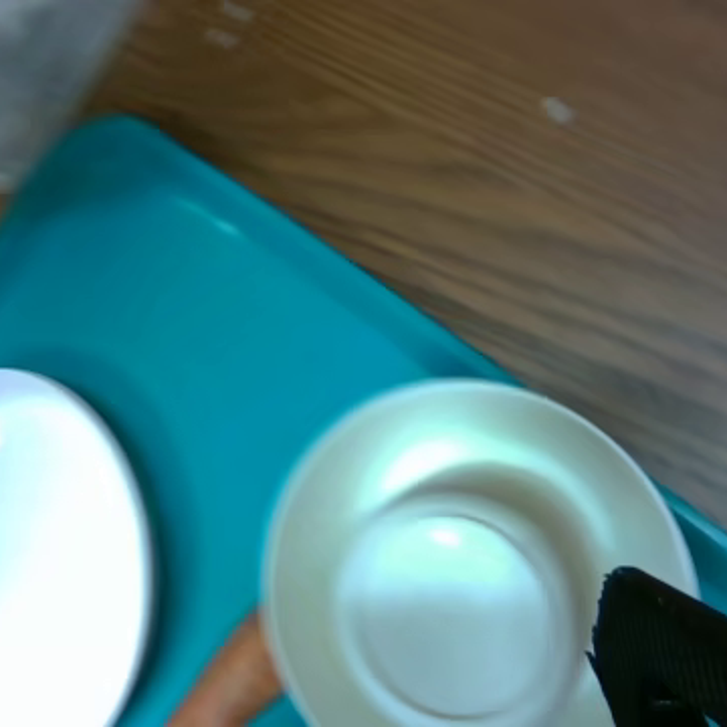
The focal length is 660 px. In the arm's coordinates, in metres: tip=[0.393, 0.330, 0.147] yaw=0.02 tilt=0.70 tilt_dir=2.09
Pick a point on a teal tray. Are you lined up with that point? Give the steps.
Teal tray: at (152, 291)
Spot straight below the gripper: (389, 552)
Offset right in the image ≈ -0.130 m
Offset up in the image ≈ 0.102 m
Image right, in the arm's axes = (cos(yaw), sin(yaw)) = (cos(0.02), sin(0.02)) = (1.000, 0.020)
Image up, in the arm's axes = (-sin(yaw), cos(yaw)) = (-0.020, 1.000)
Move = offset right · image right + offset up · image up = -0.130 · (1.000, 0.020) + 0.102 · (-0.020, 1.000) = (-0.132, 0.099) m
Target = tip + move = (0.393, 0.330) + (-0.132, 0.099) = (0.261, 0.429) m
Length of the move = √((-0.132)² + 0.099²) = 0.165 m
Lined up (within 0.02 m)? 0.165 ≥ 0.02, so no
